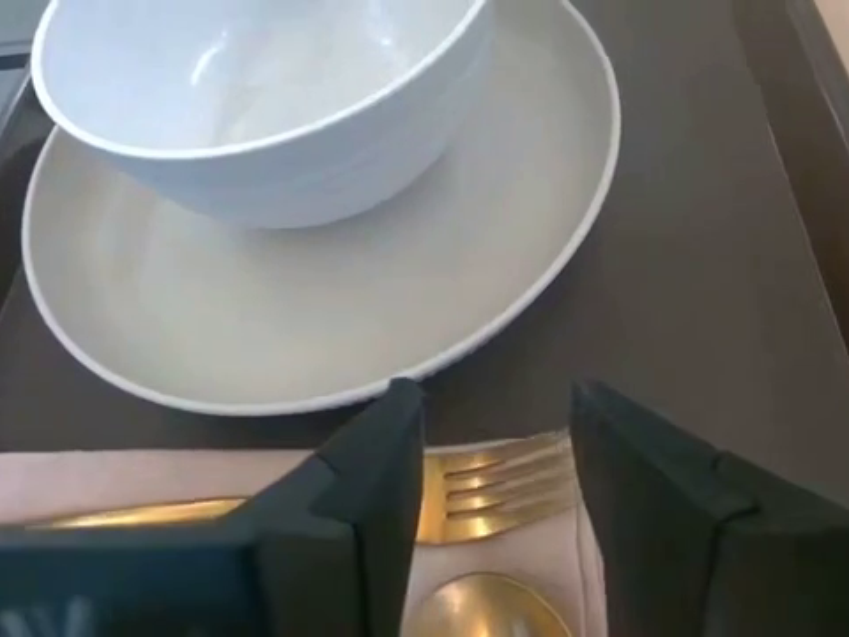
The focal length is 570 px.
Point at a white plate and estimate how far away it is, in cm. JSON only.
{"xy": [328, 285], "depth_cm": 20.8}
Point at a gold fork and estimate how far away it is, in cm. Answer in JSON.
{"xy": [494, 487], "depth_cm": 16.1}
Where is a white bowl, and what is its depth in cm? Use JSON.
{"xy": [264, 89], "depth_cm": 23.0}
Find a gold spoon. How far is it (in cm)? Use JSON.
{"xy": [476, 609], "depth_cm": 14.7}
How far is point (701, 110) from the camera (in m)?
0.231
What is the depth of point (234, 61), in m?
0.225
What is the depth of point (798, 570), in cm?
4.9
